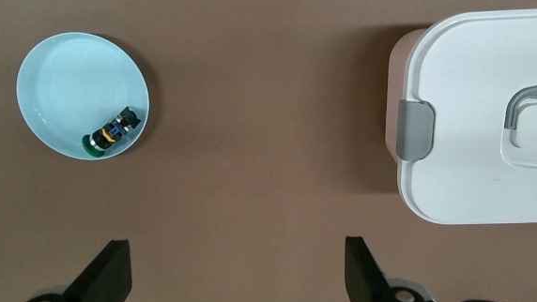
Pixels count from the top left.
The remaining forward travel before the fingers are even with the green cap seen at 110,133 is 33.7 centimeters.
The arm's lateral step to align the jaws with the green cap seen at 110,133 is 20.1 centimeters to the left.
